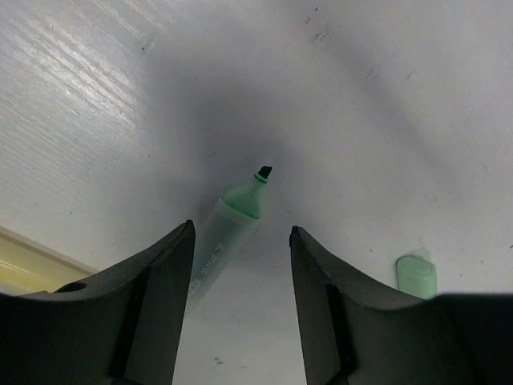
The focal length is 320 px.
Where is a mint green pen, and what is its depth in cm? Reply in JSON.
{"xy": [225, 230], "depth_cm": 16.2}
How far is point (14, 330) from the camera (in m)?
0.043
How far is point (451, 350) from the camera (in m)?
0.034
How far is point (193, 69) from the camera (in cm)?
13.1
